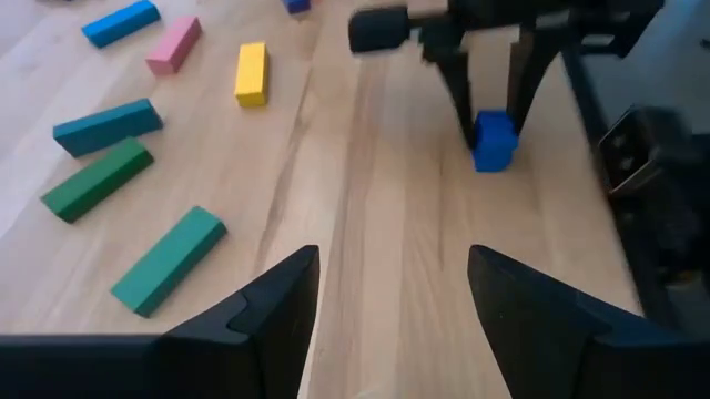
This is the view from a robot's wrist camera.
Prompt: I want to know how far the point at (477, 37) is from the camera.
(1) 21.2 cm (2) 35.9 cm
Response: 2

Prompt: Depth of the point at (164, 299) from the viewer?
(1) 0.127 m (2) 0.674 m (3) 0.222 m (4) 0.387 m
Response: 3

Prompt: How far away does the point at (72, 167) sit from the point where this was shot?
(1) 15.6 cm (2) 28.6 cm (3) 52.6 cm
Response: 2

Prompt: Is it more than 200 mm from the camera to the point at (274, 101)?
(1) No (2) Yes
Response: 2

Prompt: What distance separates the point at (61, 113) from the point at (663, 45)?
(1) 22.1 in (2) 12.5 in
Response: 1

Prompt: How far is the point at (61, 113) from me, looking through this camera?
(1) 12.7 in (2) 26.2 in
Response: 1

